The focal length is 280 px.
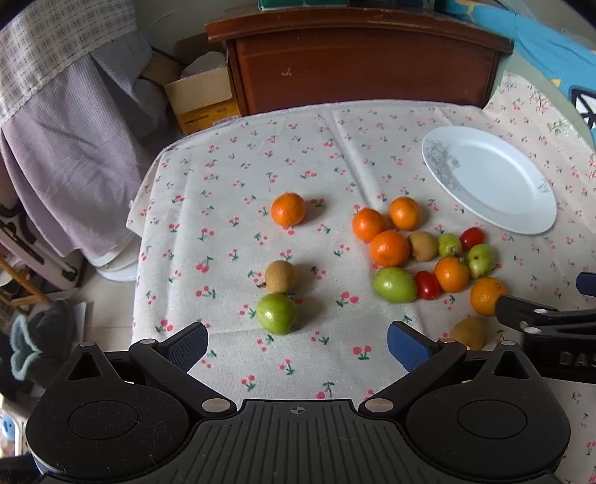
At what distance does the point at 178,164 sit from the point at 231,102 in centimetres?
23.0

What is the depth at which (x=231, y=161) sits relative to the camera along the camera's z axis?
1.080 feet

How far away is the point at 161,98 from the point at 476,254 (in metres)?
0.556

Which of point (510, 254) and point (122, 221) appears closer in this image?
point (510, 254)

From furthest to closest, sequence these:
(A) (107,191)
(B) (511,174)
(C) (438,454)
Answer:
(A) (107,191) > (B) (511,174) > (C) (438,454)

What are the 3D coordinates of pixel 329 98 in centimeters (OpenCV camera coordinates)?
(4.7, -24.2, 37.3)

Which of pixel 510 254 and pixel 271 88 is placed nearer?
pixel 510 254

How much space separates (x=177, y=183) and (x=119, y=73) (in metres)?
0.270

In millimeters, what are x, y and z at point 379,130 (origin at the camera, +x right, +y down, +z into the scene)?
(111, -175, 346)

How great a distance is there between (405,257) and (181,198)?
247 mm

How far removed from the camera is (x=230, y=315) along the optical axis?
0.705 ft

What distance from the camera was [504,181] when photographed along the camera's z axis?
0.917 ft

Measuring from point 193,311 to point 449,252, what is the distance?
22.2cm

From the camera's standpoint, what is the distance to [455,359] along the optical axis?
0.256 ft

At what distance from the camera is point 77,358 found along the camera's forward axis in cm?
6.9

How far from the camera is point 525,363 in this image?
66mm

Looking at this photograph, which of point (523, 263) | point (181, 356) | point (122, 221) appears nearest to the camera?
point (181, 356)

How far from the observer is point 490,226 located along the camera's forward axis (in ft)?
0.809

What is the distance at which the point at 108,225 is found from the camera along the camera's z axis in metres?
0.473

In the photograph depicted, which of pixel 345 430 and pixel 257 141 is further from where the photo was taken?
pixel 257 141

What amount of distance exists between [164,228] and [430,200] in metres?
0.288

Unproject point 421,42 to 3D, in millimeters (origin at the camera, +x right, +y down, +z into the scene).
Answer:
(184, -320, 292)

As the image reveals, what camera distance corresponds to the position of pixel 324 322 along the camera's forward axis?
20.8 centimetres
